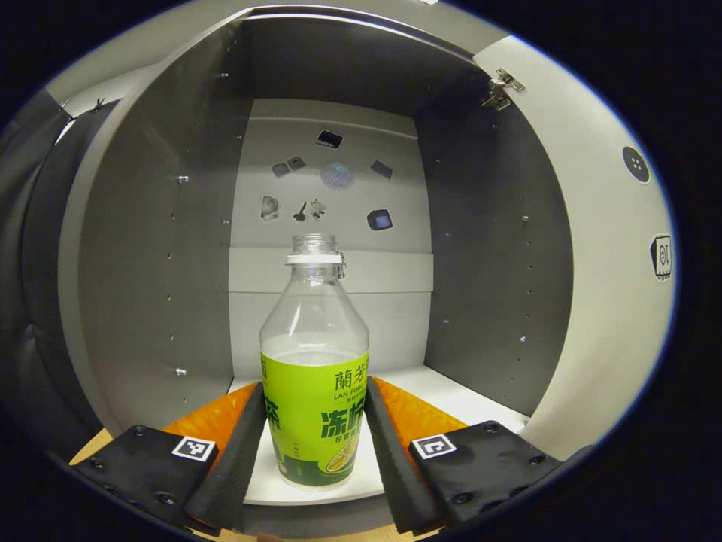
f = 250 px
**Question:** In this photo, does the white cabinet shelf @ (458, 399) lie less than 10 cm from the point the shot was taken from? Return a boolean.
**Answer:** False

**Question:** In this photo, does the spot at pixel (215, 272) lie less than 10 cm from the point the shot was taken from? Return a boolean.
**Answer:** False

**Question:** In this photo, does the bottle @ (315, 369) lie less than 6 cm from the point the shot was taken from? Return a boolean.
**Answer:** False

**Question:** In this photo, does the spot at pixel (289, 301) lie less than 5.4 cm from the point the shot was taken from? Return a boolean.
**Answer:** False

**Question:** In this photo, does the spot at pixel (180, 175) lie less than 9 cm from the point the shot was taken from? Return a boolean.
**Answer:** False

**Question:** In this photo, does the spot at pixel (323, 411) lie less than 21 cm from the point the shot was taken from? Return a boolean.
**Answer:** True

